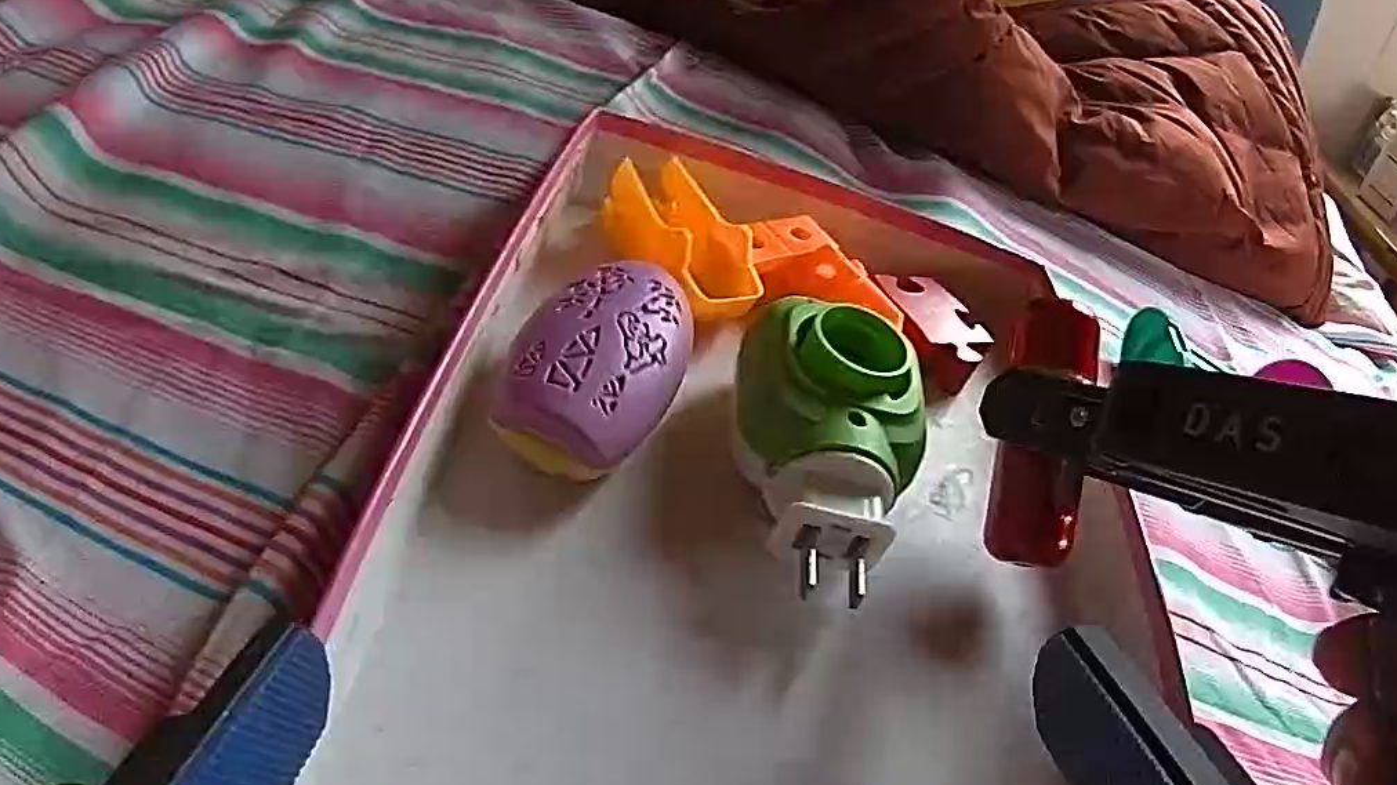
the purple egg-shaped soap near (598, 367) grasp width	4.3 cm.
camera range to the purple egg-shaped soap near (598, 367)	20.6 cm.
